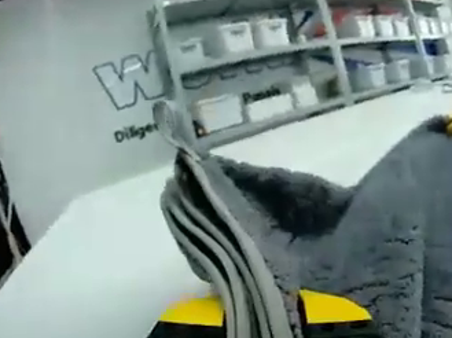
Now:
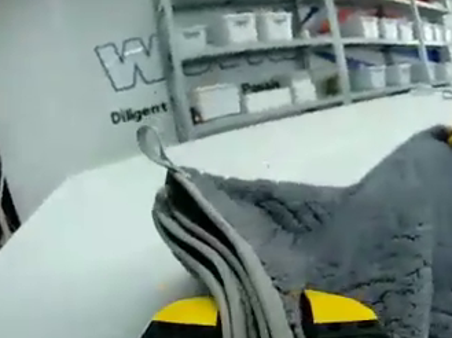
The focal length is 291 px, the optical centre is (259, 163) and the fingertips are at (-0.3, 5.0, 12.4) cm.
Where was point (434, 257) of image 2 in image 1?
[426, 261]
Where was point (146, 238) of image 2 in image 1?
[153, 253]
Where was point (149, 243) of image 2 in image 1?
[156, 259]
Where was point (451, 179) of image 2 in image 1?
[447, 173]
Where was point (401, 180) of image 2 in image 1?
[397, 180]
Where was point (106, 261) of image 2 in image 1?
[115, 280]
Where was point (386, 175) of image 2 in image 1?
[383, 176]
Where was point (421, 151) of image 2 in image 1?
[417, 149]
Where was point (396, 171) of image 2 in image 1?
[392, 171]
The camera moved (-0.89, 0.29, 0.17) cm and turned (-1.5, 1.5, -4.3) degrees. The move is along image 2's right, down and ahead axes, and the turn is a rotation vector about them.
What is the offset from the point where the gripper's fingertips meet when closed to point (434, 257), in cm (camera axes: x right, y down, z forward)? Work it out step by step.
Match in image 1: (426, 261)
Lens distortion: too large to triangulate
Estimated depth: about 14.6 cm
Right of the camera: about 10.6 cm
Down from the camera: about 5.7 cm
From the fingertips = (right, down, depth) - fingertips = (10.6, 5.7, 14.6) - (-0.3, 5.0, 12.4) = (10.9, 0.7, 2.2) cm
Is that point where the fingertips would close? no
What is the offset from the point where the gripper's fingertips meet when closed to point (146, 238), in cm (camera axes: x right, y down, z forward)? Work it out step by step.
Match in image 1: (153, 253)
Lens distortion: too large to triangulate
Estimated depth: about 30.4 cm
Right of the camera: about -12.9 cm
Down from the camera: about 8.5 cm
From the fingertips = (right, down, depth) - fingertips = (-12.9, 8.5, 30.4) - (-0.3, 5.0, 12.4) = (-12.6, 3.5, 18.0) cm
Is that point where the fingertips would close? no
